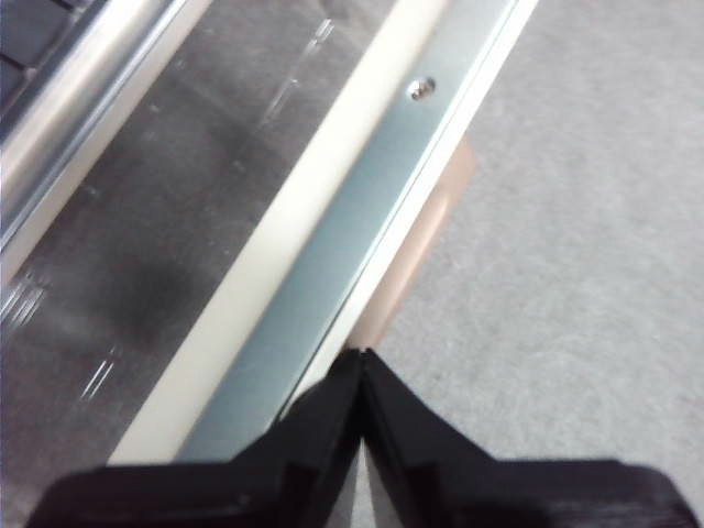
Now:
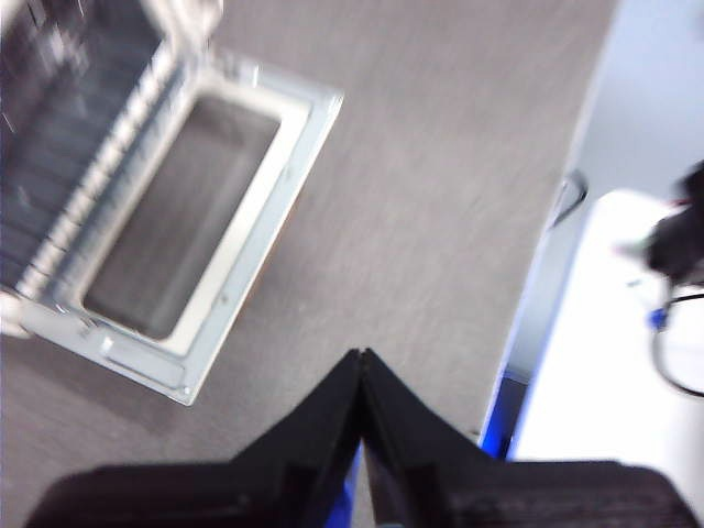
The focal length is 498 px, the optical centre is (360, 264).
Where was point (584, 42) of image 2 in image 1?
out of view
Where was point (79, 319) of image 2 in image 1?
out of view
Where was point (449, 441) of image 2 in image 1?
on the gripper
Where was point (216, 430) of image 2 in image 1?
out of view
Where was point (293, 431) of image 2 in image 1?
on the gripper
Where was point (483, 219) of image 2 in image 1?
out of view
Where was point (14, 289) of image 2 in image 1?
out of view
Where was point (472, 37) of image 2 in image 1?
out of view
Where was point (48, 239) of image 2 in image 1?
out of view
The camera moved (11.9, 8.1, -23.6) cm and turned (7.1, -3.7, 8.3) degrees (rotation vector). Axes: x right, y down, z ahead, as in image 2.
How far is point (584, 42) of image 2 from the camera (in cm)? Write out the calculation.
Same point in image 1: out of view, so can't triangulate
Depth by eye ≈ 52.2 cm
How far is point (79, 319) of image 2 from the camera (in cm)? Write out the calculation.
Same point in image 1: out of view, so can't triangulate
Depth by eye ≈ 41.8 cm
